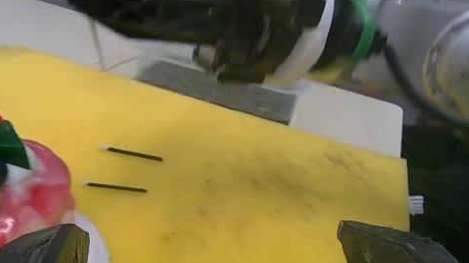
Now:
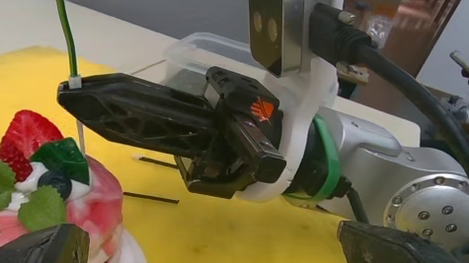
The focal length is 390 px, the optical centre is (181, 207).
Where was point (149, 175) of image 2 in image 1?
[117, 165]
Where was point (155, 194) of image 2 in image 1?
[122, 184]
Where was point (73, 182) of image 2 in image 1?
[9, 166]
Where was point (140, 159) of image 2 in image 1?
[108, 149]
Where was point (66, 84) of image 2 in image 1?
moved
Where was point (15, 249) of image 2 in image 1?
on the gripper
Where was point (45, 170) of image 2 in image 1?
out of view
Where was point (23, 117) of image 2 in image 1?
out of view
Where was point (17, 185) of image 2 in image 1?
out of view
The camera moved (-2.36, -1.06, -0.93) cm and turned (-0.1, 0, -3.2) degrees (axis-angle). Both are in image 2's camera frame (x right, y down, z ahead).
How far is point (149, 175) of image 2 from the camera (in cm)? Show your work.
In image 1: (117, 165)
Lens distortion: small
Without the rotation = (117, 165) rotated by (0.1, 0, 3.2) degrees = (119, 161)
Disparity in x = 119 - 149 = -30 px
Pixels from centre = 119 - 181 = -62 px
Depth = (focal length × move right - pixels from centre × move ahead) / disparity = (390 × (-2.36) - (-62) × (-0.93)) / (-30) = (-920.4 - 57.66) / (-30) = -978.06 / (-30) = 32.6 cm
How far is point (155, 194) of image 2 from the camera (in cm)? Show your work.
In image 1: (122, 184)
Lens distortion: small
Without the rotation = (122, 184) rotated by (0.1, 0, 3.2) degrees = (123, 180)
Disparity in x = 123 - 155 = -32 px
Pixels from centre = 123 - 181 = -58 px
Depth = (focal length × move right - pixels from centre × move ahead) / disparity = (390 × (-2.36) - (-58) × (-0.93)) / (-32) = (-920.4 - 53.94) / (-32) = -974.34 / (-32) = 30.4 cm
